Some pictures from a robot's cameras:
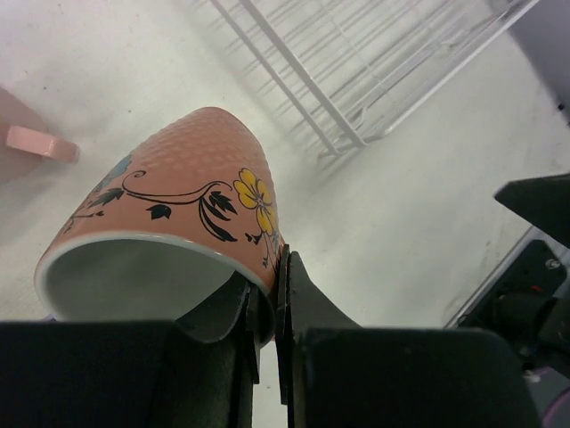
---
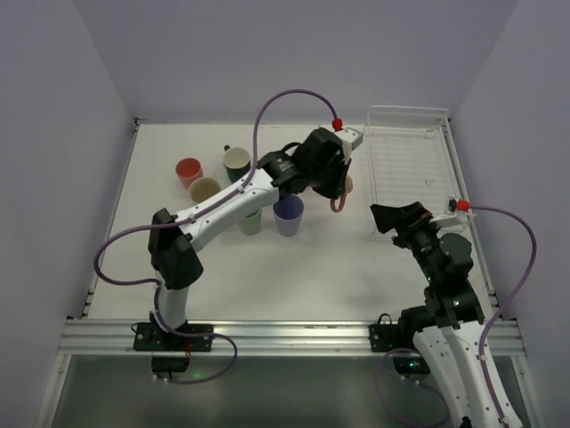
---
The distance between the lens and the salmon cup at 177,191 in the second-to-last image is 0.110 metres.
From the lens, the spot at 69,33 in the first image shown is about 0.320 metres away.
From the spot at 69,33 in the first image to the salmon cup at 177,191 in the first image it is 0.316 metres.
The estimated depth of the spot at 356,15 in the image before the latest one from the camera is 0.389 metres.
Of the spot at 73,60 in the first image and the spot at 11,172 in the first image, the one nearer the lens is the spot at 11,172 in the first image.
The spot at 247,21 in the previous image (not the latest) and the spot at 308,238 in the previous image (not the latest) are 0.237 metres apart.
